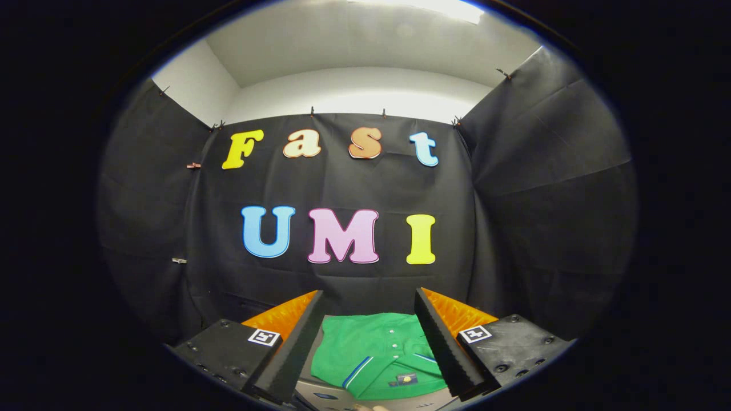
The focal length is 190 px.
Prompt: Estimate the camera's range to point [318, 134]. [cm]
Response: 104.7 cm.

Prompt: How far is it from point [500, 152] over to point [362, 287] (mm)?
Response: Straight line: 1036 mm.

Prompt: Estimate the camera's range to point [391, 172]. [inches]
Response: The depth is 40.4 in.

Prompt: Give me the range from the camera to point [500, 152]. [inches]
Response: Approximately 27.6 in.

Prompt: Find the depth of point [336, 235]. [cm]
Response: Close to 91.8 cm.

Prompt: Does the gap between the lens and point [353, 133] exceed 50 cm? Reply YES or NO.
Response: YES

